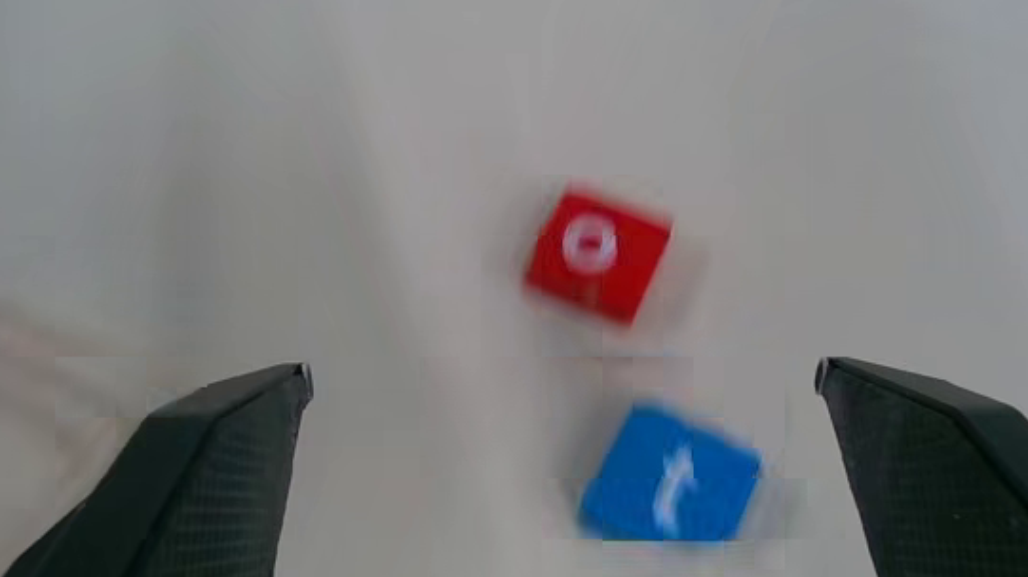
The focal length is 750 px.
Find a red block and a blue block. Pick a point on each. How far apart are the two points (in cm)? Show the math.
Red block: pixel (599, 251), depth ≈ 20.5 cm
Blue block: pixel (675, 483), depth ≈ 16.9 cm
Offset across the image ≈ 5.7 cm
Depth offset = 20.5 - 16.9 = 3.6 cm
Distance = √(offset across the image² + depth offset²) = √(5.7² + 3.6²) = 6.7 cm
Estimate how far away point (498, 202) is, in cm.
21.7
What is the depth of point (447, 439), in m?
0.180
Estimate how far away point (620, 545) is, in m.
0.168
